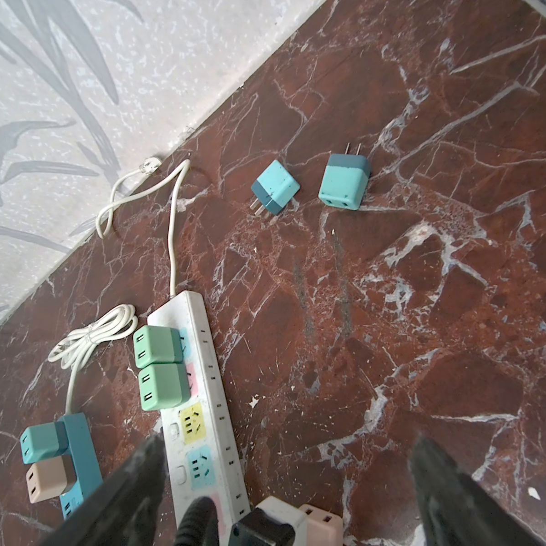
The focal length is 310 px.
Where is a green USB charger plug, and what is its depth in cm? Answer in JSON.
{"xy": [348, 169], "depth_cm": 30.9}
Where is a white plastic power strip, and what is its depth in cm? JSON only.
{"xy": [202, 452], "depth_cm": 32.6}
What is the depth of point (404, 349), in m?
0.275
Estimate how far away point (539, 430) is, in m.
0.220
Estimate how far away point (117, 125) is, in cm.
48.9
